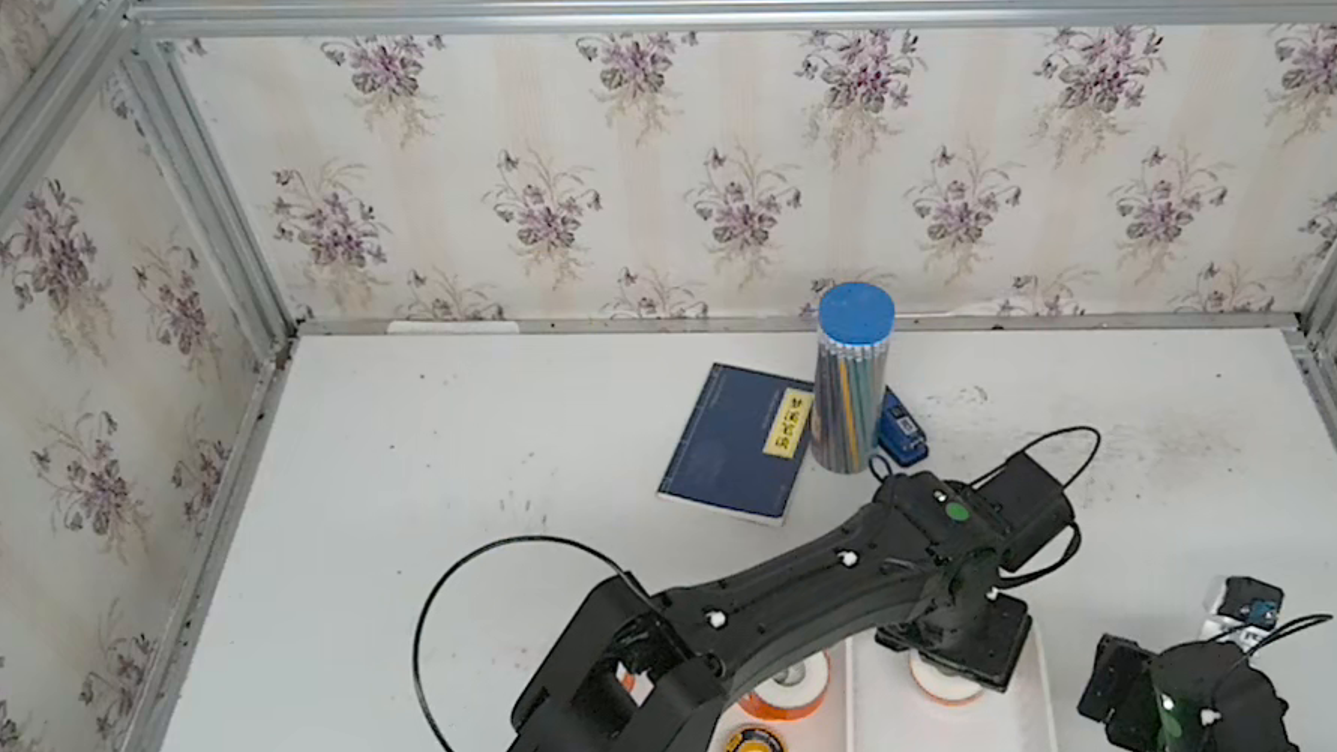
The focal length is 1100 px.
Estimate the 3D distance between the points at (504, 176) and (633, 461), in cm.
32.4
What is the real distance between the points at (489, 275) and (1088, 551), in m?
0.704
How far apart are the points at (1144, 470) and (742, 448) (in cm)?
40.9
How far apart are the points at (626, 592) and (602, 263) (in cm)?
69.8
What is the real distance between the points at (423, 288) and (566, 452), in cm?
28.2
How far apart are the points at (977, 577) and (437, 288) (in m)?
0.780
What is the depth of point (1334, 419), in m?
1.185
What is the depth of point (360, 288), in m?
1.234
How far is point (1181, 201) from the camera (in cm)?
117.3
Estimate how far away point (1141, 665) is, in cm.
76.5
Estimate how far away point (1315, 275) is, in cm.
123.8
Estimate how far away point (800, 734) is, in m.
0.914
